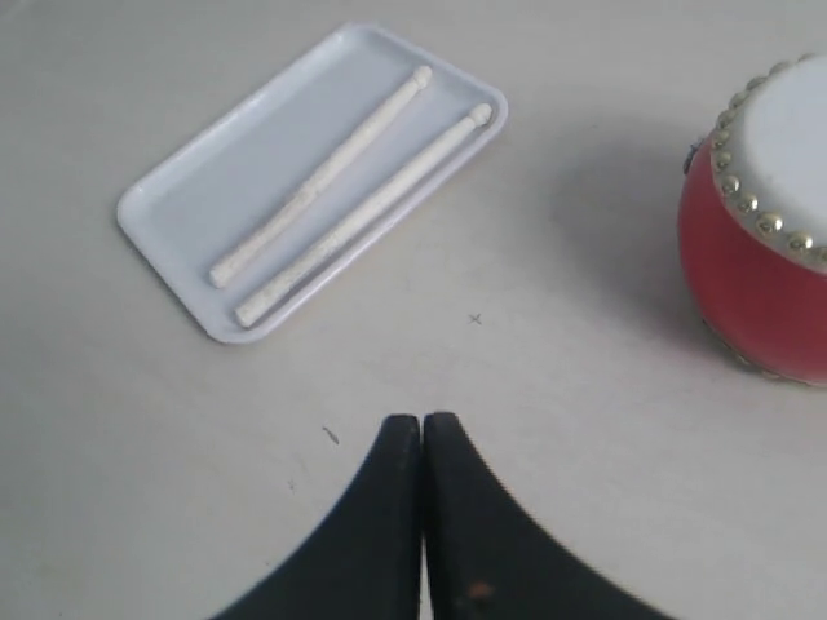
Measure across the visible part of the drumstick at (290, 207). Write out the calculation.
True size ≈ 22.6 cm
Endpoints: (213, 282), (430, 72)
Size in the image = sqrt((430 - 213)^2 + (282 - 72)^2) = 302 px
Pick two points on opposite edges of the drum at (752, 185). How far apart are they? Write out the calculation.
True size ≈ 13.0 cm
Endpoints: (752, 79), (752, 363)
Size in the image = 363 - 79 = 284 px
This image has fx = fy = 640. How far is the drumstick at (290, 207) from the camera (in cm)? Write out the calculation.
Distance = focal length * true size / size in the image = 640 * 22.6 / 302 = 47.9 cm
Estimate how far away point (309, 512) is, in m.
0.341
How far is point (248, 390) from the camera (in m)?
0.390
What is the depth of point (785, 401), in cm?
31.3
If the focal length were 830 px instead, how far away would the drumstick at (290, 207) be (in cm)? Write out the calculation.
Distance = focal length * true size / size in the image = 830 * 22.6 / 302 = 62.1 cm
